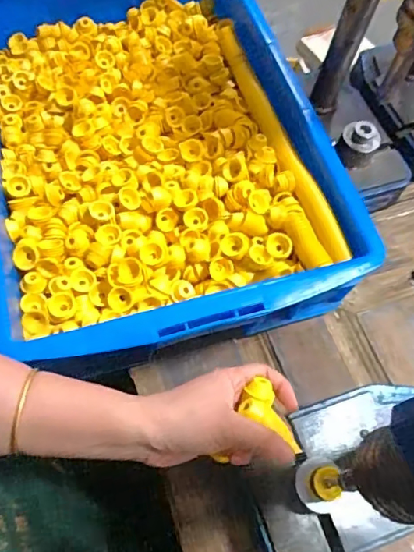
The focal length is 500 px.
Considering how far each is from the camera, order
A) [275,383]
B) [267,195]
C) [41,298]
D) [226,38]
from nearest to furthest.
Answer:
1. [275,383]
2. [41,298]
3. [267,195]
4. [226,38]

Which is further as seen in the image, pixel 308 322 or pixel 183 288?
pixel 308 322

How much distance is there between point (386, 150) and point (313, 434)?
35.3cm

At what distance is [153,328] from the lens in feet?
1.328

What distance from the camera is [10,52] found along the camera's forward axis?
2.028 ft

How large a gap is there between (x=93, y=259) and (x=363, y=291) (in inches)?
12.13

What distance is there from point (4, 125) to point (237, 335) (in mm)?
368

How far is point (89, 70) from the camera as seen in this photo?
23.22 inches

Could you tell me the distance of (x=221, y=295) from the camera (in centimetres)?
42.6

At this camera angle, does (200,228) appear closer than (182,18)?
Yes

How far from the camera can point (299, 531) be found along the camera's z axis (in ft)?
1.395

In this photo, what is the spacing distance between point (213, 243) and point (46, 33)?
1.234 ft

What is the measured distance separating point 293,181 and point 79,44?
0.327 meters

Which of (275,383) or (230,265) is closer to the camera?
(275,383)

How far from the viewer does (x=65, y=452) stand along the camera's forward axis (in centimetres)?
35.7

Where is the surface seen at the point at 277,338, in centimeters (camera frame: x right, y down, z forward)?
(7.4, 6.5, 53.5)

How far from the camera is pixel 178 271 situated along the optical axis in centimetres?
49.5

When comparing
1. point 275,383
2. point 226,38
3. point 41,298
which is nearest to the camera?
point 275,383

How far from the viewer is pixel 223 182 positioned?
520mm

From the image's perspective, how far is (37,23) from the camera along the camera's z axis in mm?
622

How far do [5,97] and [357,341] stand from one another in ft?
1.653

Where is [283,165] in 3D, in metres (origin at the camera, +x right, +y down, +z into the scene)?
(0.081, -0.120, 0.530)

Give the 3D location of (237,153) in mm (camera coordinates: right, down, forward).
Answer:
(31, -132, 527)
